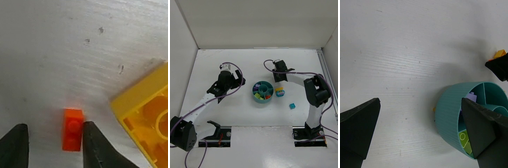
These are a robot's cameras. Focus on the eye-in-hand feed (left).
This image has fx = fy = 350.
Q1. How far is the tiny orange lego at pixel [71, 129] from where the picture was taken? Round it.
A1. Around 15 centimeters.

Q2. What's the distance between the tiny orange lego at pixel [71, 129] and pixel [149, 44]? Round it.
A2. They're about 5 centimeters apart.

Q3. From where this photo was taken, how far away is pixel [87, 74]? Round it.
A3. About 15 centimeters.

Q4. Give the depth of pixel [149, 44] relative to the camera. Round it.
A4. The camera is 15 centimeters from pixel [149, 44].

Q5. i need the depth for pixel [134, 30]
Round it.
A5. Looks like 14 centimeters.

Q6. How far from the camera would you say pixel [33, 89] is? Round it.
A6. It's about 15 centimeters away.

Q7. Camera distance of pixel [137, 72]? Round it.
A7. It's roughly 15 centimeters from the lens.

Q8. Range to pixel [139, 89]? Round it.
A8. It's about 14 centimeters away.

